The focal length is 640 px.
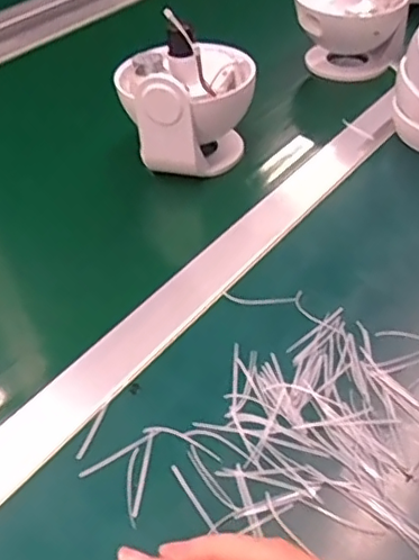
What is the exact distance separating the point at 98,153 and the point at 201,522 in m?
0.719

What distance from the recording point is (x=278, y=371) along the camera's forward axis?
39.4 cm

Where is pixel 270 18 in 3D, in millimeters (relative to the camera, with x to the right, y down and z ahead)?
(74, -315, 787)

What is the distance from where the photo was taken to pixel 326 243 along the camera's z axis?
1.619 ft

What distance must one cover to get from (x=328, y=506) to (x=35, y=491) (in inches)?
6.19

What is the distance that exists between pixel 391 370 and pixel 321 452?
0.250ft

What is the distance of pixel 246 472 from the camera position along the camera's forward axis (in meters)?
0.343

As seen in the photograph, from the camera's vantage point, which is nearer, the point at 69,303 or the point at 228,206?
the point at 228,206

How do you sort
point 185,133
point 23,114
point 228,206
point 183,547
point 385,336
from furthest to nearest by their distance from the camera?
point 23,114
point 228,206
point 185,133
point 385,336
point 183,547

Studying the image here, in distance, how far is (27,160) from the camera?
956 mm

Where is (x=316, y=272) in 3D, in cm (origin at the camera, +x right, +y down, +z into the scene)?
(7.8, -0.5, 46.3)

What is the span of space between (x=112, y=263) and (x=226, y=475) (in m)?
0.743

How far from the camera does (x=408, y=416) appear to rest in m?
0.365

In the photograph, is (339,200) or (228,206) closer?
(339,200)

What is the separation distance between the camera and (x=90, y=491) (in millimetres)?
341

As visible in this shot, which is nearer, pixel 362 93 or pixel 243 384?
pixel 243 384

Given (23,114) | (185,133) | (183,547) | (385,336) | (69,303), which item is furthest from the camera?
(69,303)

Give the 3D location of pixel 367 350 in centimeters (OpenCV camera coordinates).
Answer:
(10.2, 4.5, 40.2)

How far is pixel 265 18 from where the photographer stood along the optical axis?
79.1 centimetres

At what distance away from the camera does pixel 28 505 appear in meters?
0.338

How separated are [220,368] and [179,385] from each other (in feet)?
0.092

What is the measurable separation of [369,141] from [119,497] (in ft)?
1.380

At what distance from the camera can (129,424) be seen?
374 millimetres
